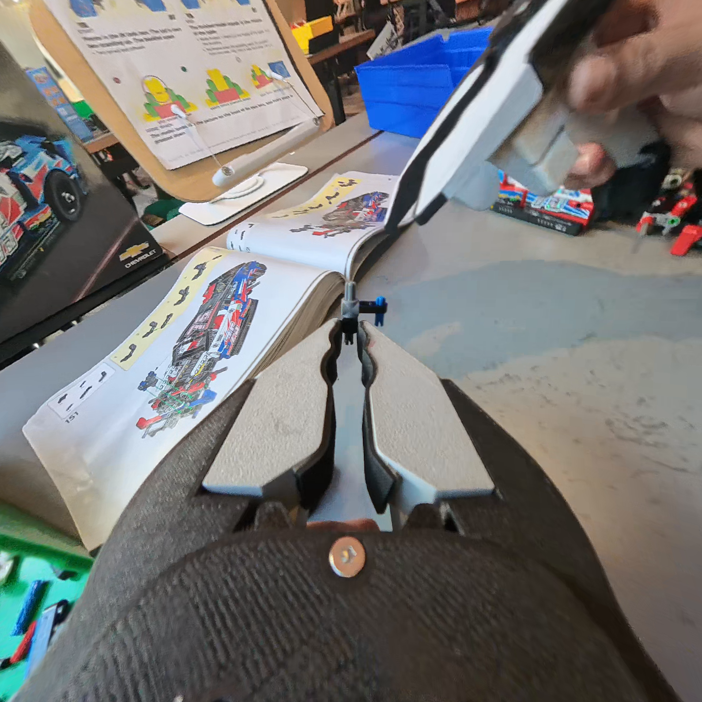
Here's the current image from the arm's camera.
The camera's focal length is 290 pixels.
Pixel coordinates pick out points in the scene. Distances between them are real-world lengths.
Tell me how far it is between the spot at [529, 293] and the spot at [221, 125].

45.4cm

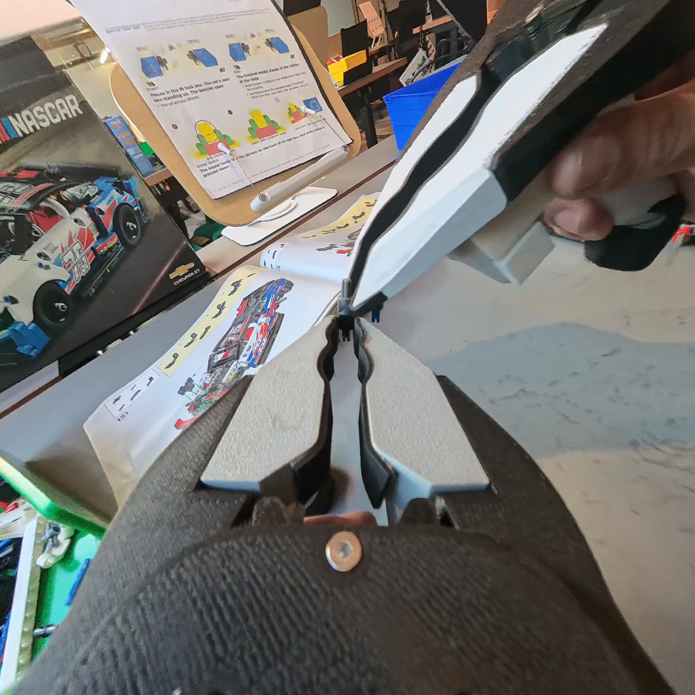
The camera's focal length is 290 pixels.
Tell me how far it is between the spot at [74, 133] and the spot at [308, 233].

29.3cm

